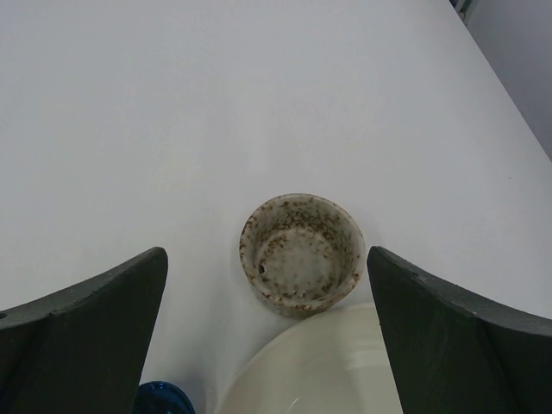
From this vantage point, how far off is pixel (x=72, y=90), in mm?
309 millimetres.

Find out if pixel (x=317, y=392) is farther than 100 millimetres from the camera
Yep.

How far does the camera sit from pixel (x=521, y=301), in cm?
21.9 centimetres.

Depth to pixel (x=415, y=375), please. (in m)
0.105 metres.

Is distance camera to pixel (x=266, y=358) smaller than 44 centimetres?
Yep.

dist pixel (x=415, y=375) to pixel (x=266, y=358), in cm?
9.7 centimetres.

